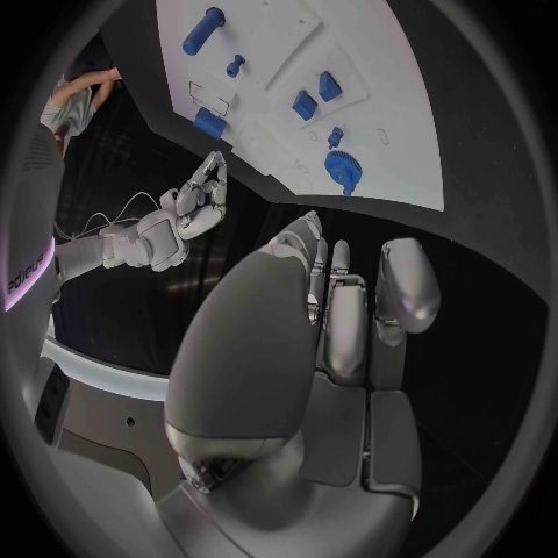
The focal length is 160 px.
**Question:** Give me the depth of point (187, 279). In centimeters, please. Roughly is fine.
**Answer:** 101

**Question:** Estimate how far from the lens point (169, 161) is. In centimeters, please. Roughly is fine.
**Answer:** 71

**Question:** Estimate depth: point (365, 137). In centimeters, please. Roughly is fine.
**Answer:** 14

